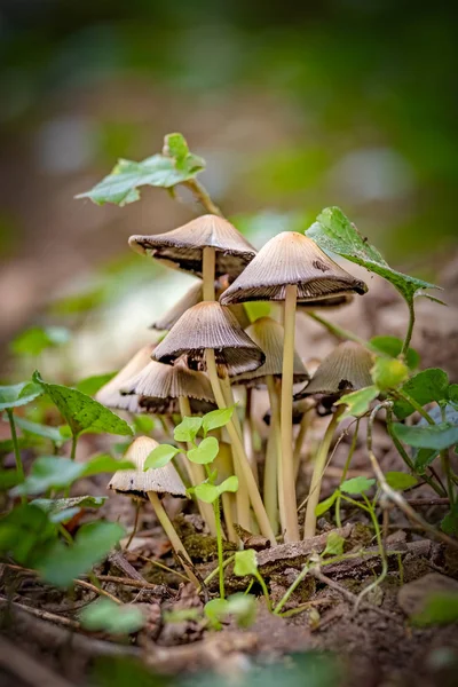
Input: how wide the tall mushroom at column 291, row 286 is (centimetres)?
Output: ~4 centimetres
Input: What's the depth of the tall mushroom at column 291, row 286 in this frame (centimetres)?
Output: ~29 centimetres
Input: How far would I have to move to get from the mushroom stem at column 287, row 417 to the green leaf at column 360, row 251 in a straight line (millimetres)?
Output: ~55 millimetres
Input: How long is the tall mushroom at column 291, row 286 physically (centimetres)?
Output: ~9 centimetres
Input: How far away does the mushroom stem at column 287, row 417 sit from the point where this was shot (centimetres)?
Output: ~29 centimetres
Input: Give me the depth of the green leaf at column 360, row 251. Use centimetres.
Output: ~28 centimetres
